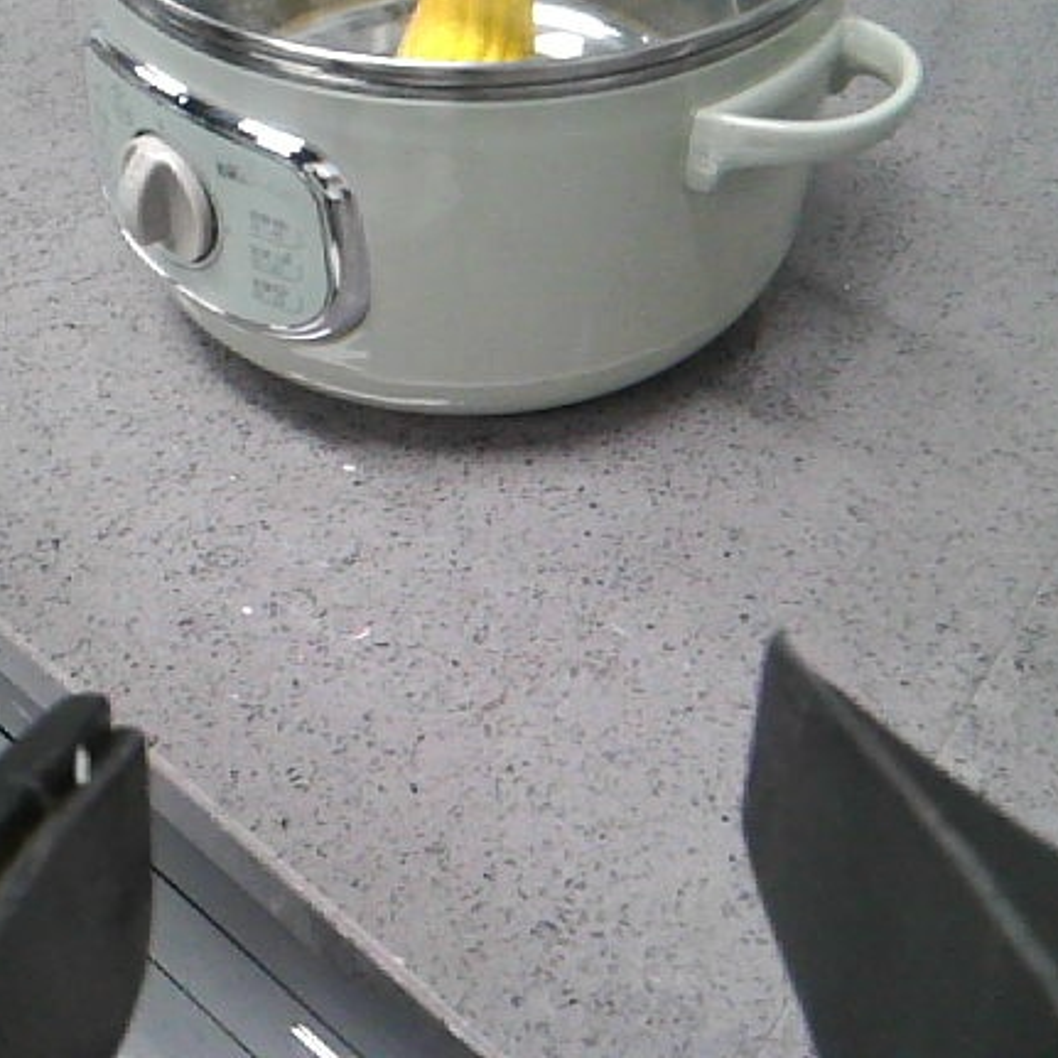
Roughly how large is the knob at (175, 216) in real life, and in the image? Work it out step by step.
Physical span ≈ 3.8 cm
Edges: (121, 161), (209, 250)
Span in the image = √((209 − 121)² + (250 − 161)²) = 125 px
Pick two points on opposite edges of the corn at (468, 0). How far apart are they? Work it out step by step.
Physical span ≈ 4.0 cm
Edges: (420, 0), (531, 0)
Span in the image = 531 − 420 = 111 px
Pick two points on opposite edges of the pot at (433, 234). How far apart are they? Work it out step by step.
Physical span ≈ 22.6 cm
Edges: (99, 146), (870, 146)
Span in the image = 870 − 99 = 771 px
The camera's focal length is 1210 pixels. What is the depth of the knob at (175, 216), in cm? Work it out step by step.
Depth = focal length × physical span ÷ span in the image = 1210 × 3.8 ÷ 125 = 36.8 cm
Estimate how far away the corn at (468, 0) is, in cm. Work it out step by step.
Depth = focal length × physical span ÷ span in the image = 1210 × 4.0 ÷ 111 = 43.6 cm
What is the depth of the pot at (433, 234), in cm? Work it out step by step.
Depth = focal length × physical span ÷ span in the image = 1210 × 22.6 ÷ 771 = 35.5 cm
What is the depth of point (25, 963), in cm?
8.7
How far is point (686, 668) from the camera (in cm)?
34.6
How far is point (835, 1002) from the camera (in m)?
0.096
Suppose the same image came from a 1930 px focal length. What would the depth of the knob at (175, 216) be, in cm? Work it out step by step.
Depth = focal length × physical span ÷ span in the image = 1930 × 3.8 ÷ 125 = 58.7 cm
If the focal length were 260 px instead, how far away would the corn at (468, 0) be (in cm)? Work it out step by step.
Depth = focal length × physical span ÷ span in the image = 260 × 4.0 ÷ 111 = 9.4 cm
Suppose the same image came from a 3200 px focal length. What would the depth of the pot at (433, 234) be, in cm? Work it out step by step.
Depth = focal length × physical span ÷ span in the image = 3200 × 22.6 ÷ 771 = 93.8 cm
